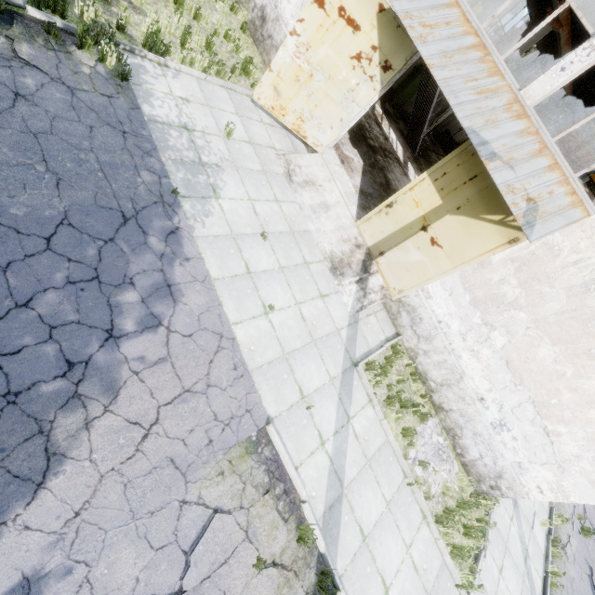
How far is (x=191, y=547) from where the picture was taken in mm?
4168

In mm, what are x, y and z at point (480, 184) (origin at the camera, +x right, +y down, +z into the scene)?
(4569, -2825, 7441)

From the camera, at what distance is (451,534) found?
7.29 m

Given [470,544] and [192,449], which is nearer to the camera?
[192,449]

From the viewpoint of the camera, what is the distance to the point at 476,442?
28.7ft

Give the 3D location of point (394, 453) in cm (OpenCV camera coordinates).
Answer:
(245, 393, 751)

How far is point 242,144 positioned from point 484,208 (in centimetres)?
670

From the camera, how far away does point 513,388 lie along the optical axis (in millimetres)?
7836

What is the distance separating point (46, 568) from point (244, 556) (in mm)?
2493

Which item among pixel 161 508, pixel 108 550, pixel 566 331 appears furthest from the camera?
pixel 566 331

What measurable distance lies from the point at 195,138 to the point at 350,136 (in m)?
7.89

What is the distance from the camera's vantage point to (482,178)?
7387mm

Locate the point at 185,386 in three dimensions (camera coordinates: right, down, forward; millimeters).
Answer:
(-1865, 1478, 4953)

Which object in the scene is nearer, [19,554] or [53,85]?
[19,554]

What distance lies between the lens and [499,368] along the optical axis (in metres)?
7.96

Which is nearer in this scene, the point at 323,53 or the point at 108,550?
the point at 108,550

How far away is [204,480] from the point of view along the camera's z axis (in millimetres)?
4594

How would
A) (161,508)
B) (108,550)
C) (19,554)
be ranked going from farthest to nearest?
1. (161,508)
2. (108,550)
3. (19,554)

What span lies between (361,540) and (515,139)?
8822 millimetres

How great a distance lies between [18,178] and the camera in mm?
4582

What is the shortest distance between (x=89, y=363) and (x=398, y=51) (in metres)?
9.93

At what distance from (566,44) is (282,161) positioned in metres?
19.7

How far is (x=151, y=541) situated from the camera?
12.9 ft
